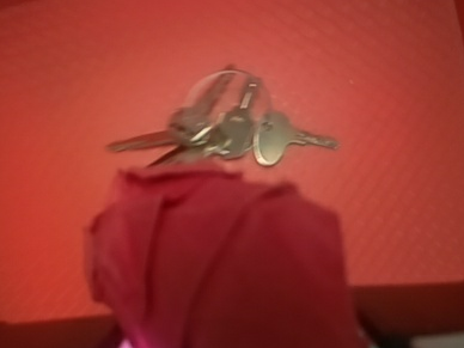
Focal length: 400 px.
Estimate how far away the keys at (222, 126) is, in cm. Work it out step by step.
True size ≈ 5.4 cm
Opposite edges: (222, 158), (224, 68)
Apparent size = √((224 − 222)² + (158 − 68)²) = 90 px
Distance from the camera = focal length × true size ÷ apparent size = 400 × 5.4 ÷ 90 = 24.0 cm
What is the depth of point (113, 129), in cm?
23.8
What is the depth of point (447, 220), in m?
0.244
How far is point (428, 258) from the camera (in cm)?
24.4
